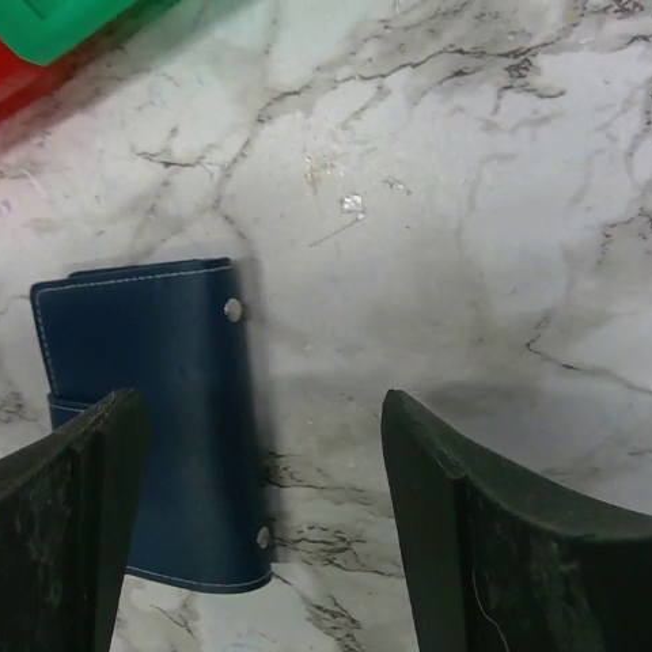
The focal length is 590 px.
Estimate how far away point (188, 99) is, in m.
0.184
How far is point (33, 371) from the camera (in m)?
0.242
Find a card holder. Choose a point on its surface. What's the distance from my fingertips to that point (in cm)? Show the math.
Where the fingertips would meet: at (262, 404), depth ≈ 14.9 cm
Card holder: at (137, 325), depth ≈ 18.3 cm
Forward = object depth - fingertip depth = 18.3 - 14.9 = 3.4 cm
Right of the fingertips ≈ -4.0 cm
Down from the fingertips ≈ -2.0 cm
Total distance = √(forward² + right² + down²) = √(3.4² + (-4.0)² + (-2.0)²) = 5.6 cm
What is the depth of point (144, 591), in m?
0.230
